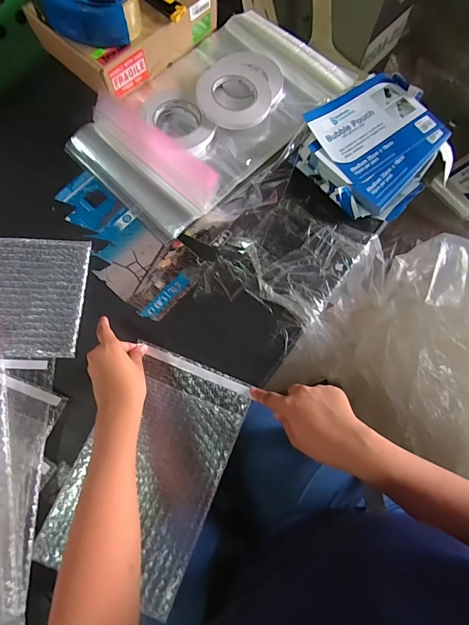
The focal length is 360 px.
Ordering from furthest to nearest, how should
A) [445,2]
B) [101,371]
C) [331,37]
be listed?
[445,2] > [331,37] > [101,371]

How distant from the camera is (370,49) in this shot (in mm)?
1048

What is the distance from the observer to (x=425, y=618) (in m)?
0.18

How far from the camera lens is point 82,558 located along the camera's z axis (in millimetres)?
303

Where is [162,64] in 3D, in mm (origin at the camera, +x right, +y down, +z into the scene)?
(-130, -450, 646)

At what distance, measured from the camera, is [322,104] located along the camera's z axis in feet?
1.99

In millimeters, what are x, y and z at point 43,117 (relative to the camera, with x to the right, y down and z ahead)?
(-350, -358, 655)

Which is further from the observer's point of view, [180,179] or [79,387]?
[180,179]

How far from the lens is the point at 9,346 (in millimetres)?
511

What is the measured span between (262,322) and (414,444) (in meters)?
0.31

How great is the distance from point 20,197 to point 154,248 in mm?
238

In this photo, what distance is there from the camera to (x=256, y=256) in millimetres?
565

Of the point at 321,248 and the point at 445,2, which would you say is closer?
the point at 321,248

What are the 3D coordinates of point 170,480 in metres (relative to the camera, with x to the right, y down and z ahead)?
(-0.084, 0.223, 0.472)

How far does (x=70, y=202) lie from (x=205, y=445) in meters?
0.44

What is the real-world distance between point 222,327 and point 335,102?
1.412 feet

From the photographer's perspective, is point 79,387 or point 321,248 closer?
point 79,387

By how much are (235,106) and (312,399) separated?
1.719ft

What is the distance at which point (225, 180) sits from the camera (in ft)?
1.94

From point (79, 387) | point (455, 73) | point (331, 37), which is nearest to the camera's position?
point (79, 387)

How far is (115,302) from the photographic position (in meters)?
0.54

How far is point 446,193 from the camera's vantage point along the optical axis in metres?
1.37

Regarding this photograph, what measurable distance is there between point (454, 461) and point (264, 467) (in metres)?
0.28
